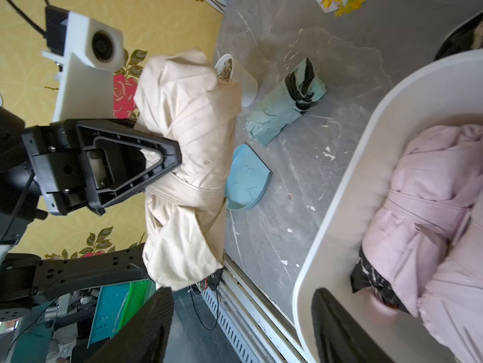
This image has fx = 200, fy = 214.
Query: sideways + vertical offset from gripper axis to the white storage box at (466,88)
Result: right 161 millimetres; up 79 millimetres
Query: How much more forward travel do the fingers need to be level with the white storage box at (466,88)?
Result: about 95 millimetres
